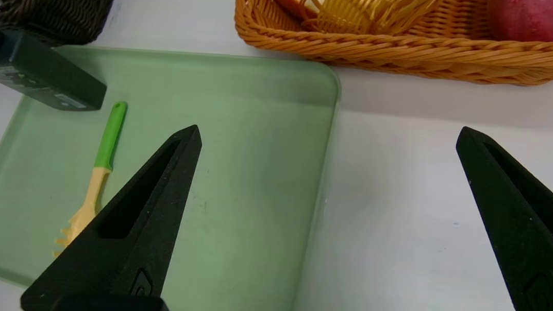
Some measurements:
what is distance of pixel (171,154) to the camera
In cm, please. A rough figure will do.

Around 10 cm

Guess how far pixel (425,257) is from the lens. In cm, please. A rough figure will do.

Around 25 cm

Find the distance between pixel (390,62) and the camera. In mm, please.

Around 295 mm

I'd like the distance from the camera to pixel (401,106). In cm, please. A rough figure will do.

Around 30 cm

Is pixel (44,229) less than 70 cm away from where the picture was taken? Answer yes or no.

Yes

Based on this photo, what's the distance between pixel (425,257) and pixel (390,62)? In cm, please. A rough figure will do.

Around 17 cm

